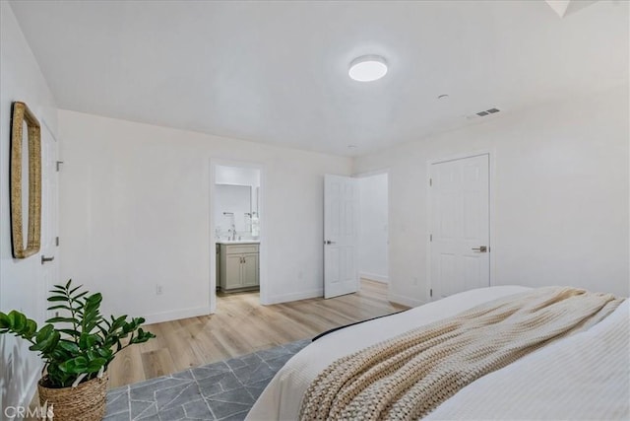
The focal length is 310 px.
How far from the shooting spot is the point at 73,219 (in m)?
3.24

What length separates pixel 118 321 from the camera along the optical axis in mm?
1831

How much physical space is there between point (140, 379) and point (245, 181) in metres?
4.15

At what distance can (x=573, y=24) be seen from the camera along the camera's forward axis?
1849mm

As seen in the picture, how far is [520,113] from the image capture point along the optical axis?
3246 mm

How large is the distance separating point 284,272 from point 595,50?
4.07 m

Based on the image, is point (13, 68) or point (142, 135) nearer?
point (13, 68)

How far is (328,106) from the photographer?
10.3 feet

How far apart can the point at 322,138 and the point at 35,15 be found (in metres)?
3.04

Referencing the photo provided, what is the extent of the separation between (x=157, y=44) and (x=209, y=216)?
92.9 inches

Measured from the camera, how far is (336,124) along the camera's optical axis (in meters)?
3.68

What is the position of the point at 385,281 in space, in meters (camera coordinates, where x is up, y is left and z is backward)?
(-1.40, -1.39, -6.09)

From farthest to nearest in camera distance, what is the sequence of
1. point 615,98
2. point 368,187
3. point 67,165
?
point 368,187, point 67,165, point 615,98

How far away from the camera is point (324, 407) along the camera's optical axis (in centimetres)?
94

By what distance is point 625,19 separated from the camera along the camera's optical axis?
1801 mm

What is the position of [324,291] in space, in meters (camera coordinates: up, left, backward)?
(-1.30, -0.15, -4.96)

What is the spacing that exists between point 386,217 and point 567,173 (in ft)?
11.4

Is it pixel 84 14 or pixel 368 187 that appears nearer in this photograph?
pixel 84 14

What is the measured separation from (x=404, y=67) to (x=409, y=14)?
0.60 meters

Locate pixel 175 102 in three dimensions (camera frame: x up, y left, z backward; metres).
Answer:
(1.06, 1.36, -3.00)

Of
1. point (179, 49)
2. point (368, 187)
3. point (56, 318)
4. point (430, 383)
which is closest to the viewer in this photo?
point (430, 383)

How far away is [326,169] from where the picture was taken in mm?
5199

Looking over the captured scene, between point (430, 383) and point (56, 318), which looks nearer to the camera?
point (430, 383)
